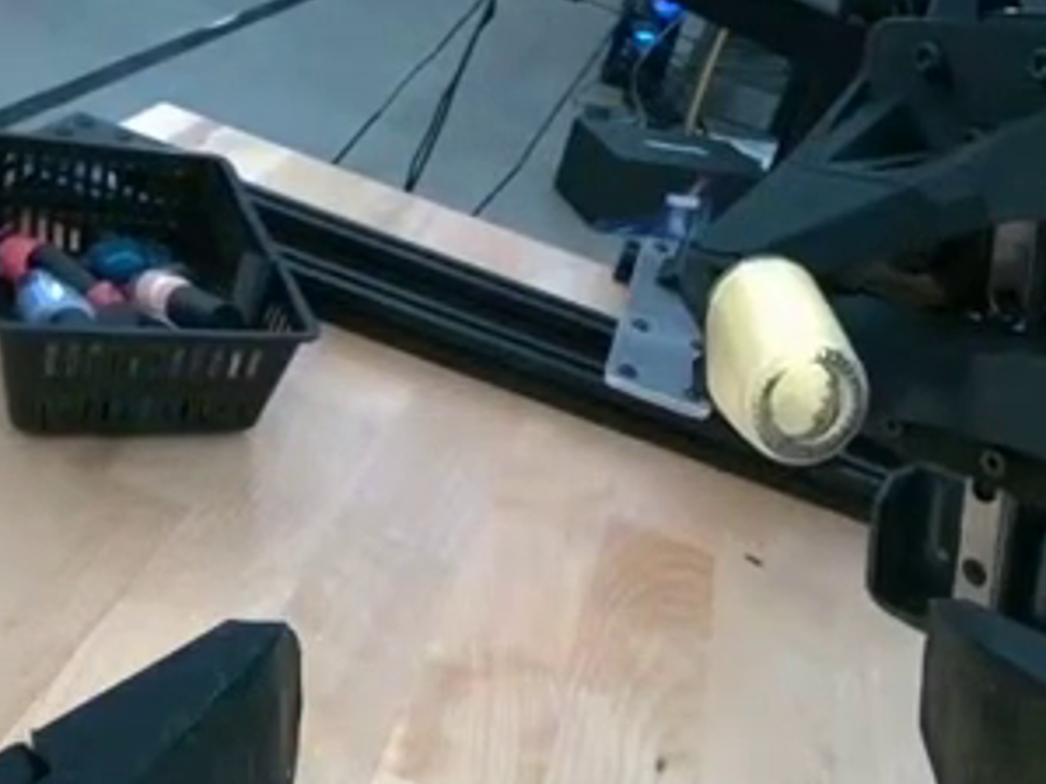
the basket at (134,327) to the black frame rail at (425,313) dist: 15 cm
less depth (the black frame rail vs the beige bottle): the beige bottle
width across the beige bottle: 2 cm
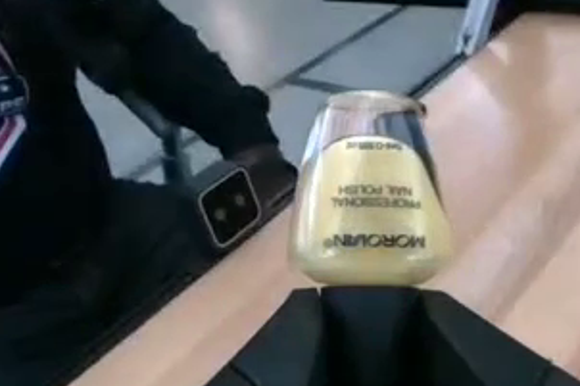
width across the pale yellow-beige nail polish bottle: 2 cm
